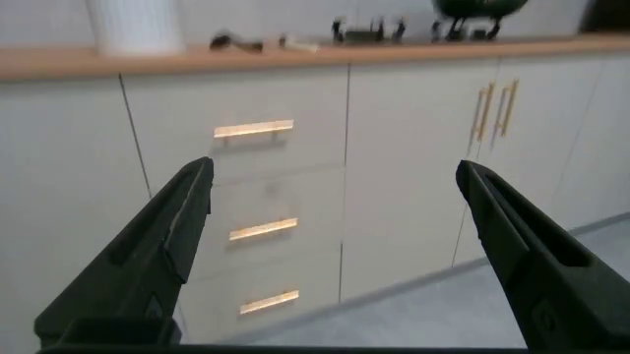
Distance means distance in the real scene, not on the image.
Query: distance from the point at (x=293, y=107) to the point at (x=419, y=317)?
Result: 78.4 centimeters
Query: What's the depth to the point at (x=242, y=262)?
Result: 76.8 centimeters
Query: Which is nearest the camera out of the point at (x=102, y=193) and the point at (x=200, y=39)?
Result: the point at (x=102, y=193)
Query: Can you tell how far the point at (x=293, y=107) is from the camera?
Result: 65.2 centimeters
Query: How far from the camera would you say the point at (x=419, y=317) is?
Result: 102.2 centimeters
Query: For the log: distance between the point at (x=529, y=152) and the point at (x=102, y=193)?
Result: 119.7 centimeters
